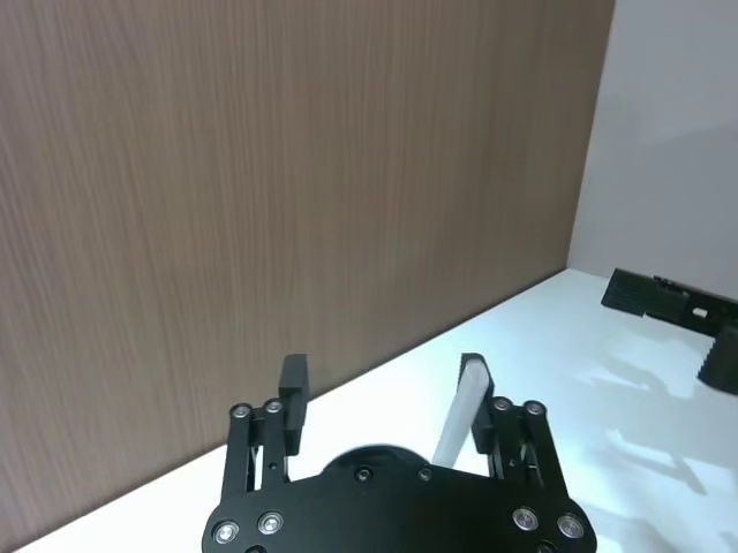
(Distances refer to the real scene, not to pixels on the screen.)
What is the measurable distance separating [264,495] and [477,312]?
21.31 inches

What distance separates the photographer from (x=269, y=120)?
1.090ft

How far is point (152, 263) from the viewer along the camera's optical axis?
12.14 inches

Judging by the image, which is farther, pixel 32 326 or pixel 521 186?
pixel 521 186

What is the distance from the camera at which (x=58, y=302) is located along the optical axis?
276 mm

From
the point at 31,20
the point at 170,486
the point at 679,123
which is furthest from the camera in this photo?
the point at 679,123

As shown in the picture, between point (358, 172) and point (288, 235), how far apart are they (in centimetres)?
8.7

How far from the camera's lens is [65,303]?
278mm

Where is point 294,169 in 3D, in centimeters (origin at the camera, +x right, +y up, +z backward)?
(-5.8, 8.7, -36.1)

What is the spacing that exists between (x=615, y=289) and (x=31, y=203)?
0.310m

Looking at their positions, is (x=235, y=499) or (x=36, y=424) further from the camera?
(x=36, y=424)

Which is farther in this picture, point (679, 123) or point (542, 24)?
point (679, 123)

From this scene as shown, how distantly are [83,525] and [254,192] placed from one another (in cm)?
27.4

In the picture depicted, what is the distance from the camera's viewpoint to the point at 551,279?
2.460 ft

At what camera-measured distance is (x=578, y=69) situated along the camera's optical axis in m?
0.593

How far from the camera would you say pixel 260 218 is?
35.4 cm

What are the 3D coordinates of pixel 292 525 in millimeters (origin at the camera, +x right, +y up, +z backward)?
(-20, -67, -122)

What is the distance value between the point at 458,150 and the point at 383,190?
0.112 meters

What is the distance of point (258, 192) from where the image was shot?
346 millimetres

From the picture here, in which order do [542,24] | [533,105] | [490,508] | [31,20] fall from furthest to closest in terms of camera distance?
1. [533,105]
2. [542,24]
3. [31,20]
4. [490,508]

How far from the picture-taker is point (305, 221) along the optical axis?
38.4 cm

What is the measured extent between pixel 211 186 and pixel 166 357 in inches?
5.20

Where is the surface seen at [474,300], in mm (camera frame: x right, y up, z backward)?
(146, -29, -620)
